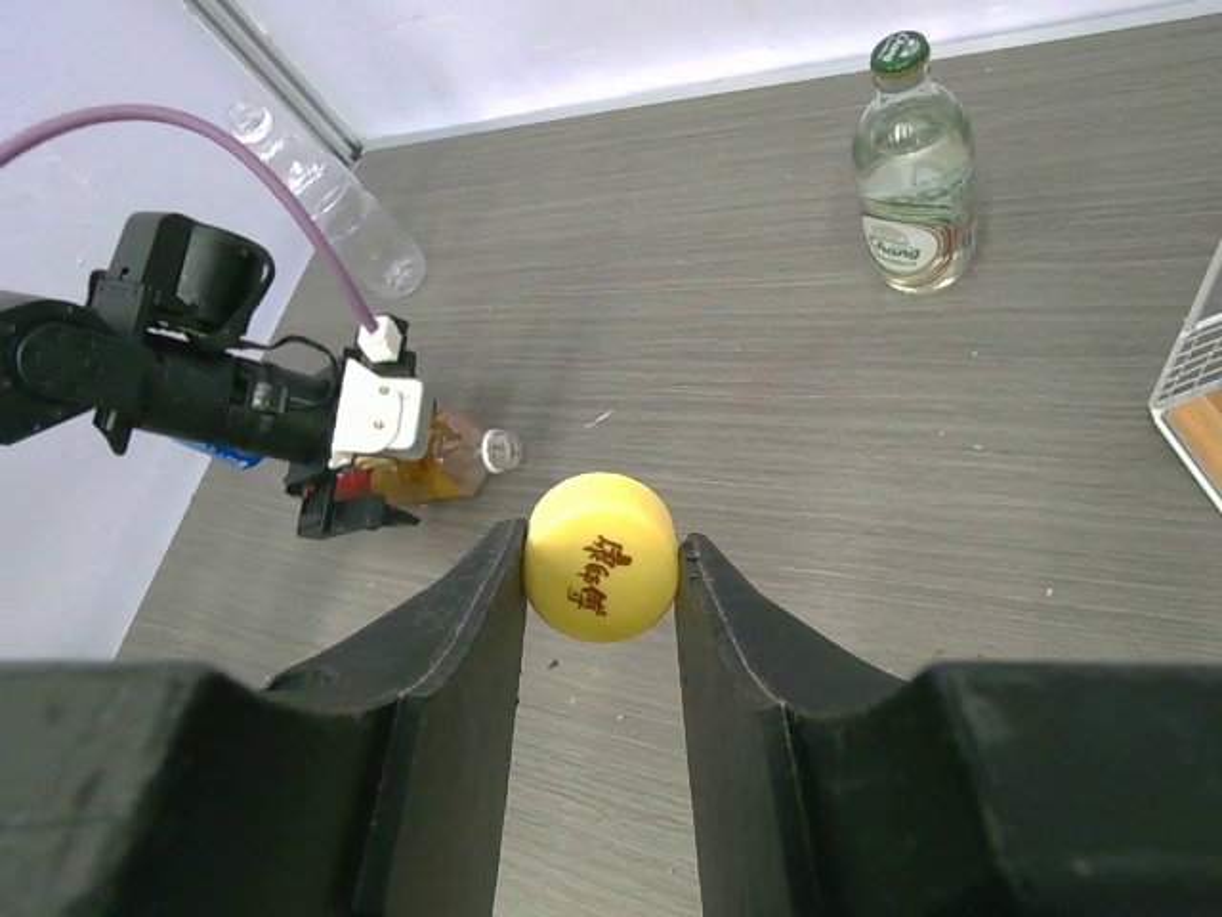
Q: If this photo were mirrored left-to-right, would the yellow cap at pixel [600, 568] appear on the left or right of the bottle at pixel [913, 153]?
A: left B: right
A: B
Q: Would shifting the bottle at pixel [913, 153] to the right, in the camera's view, reduce its clearance from the yellow cap at pixel [600, 568]?
A: no B: yes
A: A
